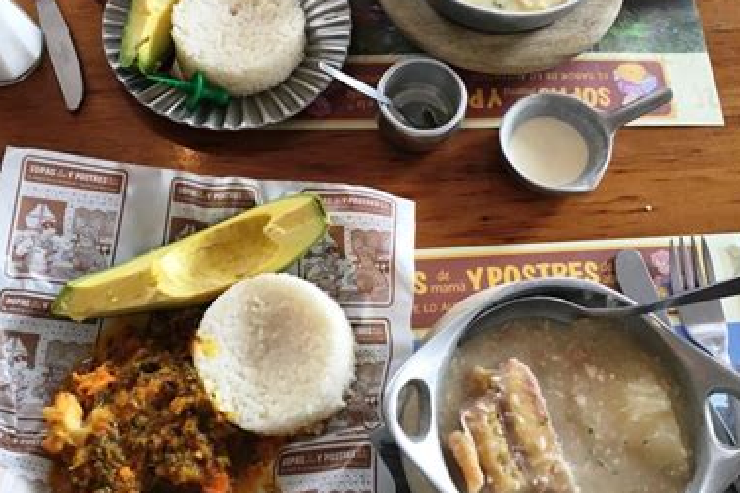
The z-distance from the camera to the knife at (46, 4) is 1031 mm.
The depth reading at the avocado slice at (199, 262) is 938 mm.
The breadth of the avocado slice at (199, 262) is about 46 mm.
